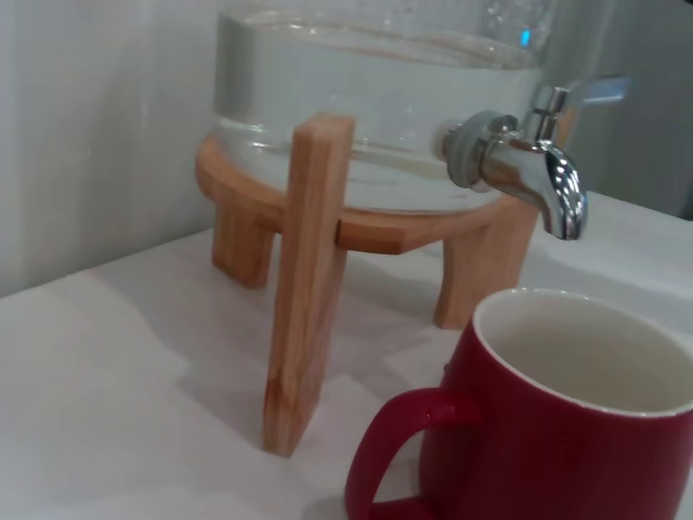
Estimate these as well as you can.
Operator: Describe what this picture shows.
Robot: A clear water dispenser with a shiny metal tap sits on a wooden stand on a white surface, with a red mug in front of it.
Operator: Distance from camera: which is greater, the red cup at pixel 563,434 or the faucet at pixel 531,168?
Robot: The faucet
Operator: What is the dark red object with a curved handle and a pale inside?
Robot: It is a mug.
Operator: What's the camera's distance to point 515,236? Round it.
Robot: About 36 cm
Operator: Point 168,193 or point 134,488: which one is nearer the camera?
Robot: Point 134,488
